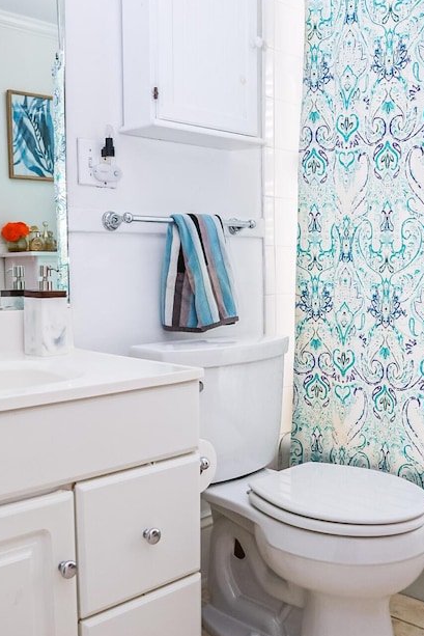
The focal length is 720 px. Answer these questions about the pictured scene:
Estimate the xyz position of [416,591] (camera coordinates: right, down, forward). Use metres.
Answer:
(0.59, 0.79, 2.03)

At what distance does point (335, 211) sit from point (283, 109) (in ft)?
1.45

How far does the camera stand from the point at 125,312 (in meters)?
1.90

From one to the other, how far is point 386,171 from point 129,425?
109cm

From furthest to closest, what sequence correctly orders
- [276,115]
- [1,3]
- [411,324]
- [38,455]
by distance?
[276,115]
[411,324]
[1,3]
[38,455]

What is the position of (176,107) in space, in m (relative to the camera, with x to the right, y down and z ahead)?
(-0.09, -0.52, 1.83)

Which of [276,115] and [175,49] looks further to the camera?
[276,115]

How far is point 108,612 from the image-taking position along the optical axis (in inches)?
51.5

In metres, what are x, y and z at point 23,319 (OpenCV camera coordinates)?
(-0.43, 0.00, 1.67)

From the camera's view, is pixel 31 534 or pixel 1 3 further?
pixel 1 3

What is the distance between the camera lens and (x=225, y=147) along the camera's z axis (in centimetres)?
210

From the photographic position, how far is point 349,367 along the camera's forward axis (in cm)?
207

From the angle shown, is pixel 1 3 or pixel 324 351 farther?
pixel 324 351

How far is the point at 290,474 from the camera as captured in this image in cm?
177

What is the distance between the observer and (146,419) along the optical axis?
4.40 ft

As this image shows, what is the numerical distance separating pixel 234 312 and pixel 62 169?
1.89ft

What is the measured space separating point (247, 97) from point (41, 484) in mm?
1260

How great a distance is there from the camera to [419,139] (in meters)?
1.91

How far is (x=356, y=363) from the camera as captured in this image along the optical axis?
6.75 ft

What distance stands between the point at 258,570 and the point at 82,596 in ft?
2.16

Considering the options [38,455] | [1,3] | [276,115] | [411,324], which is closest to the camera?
[38,455]

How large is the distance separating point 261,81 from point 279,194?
0.36 meters

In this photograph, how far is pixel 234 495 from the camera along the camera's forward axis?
1.74m
